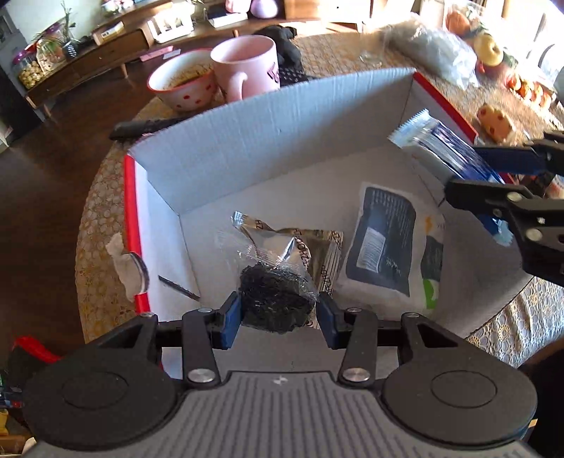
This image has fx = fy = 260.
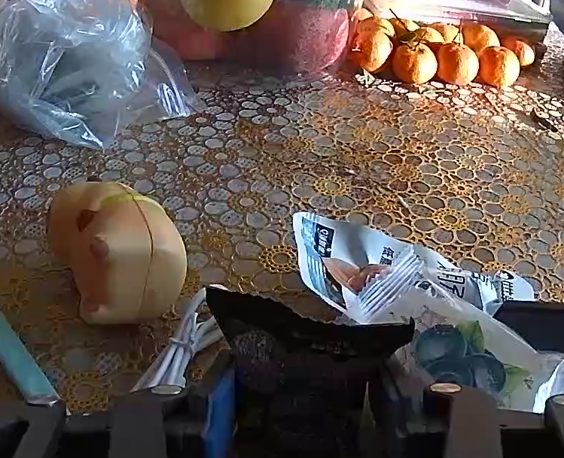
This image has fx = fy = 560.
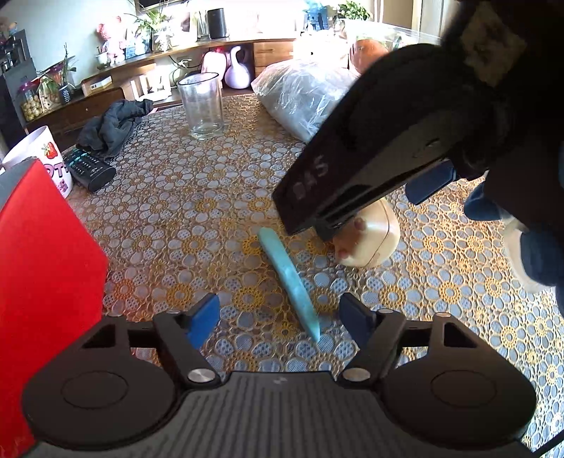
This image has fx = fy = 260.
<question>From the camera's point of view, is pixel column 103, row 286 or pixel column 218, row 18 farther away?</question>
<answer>Pixel column 218, row 18.</answer>
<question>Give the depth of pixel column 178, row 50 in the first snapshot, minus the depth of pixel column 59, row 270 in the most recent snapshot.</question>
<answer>50.3 inches.</answer>
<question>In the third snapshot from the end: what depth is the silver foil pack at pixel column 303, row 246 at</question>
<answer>~8.1 inches.</answer>
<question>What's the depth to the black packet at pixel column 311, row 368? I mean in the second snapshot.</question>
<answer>~5.3 inches.</answer>
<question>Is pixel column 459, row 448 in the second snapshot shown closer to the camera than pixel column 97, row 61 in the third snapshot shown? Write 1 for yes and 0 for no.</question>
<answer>1</answer>
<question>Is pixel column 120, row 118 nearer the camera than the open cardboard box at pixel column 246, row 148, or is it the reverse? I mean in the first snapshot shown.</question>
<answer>The open cardboard box at pixel column 246, row 148.</answer>
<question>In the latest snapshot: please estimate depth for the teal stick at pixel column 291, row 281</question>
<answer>~6.5 inches.</answer>
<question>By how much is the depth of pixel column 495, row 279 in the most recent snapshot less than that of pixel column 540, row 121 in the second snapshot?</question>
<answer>9.0 inches.</answer>
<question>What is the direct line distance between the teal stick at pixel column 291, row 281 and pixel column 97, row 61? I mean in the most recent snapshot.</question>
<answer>~80.4 inches.</answer>
